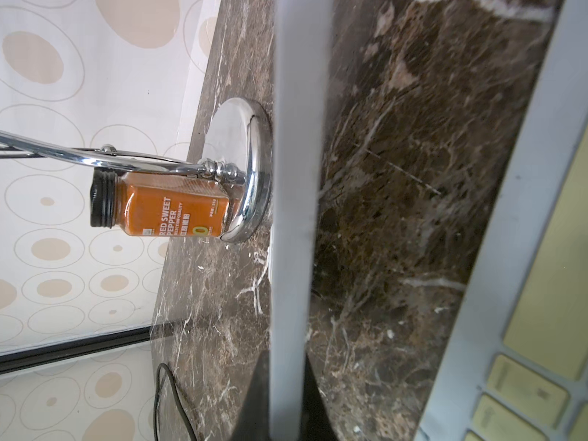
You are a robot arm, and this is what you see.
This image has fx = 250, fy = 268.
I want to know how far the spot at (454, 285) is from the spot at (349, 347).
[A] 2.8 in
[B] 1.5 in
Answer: [A] 2.8 in
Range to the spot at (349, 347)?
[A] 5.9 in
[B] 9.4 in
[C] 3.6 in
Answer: [A] 5.9 in
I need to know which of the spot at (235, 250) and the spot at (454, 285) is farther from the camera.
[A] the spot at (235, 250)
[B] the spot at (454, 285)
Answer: [A] the spot at (235, 250)
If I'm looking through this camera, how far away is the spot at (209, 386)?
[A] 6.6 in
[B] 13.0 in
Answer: [B] 13.0 in
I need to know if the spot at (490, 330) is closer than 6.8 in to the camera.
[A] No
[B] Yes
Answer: [B] Yes
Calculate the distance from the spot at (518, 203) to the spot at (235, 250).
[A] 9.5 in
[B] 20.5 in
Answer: [A] 9.5 in
